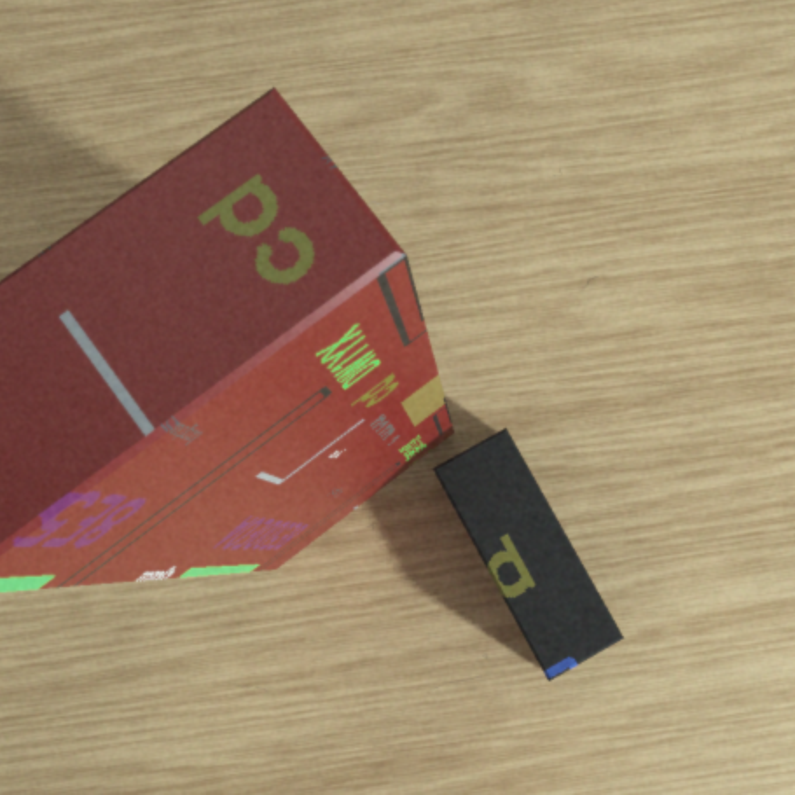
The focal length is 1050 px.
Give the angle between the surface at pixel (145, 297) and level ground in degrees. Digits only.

0

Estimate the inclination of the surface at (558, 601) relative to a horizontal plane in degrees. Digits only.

0

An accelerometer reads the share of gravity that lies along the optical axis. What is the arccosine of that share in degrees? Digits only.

10

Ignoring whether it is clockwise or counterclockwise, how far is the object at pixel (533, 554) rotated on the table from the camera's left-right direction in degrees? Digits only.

62

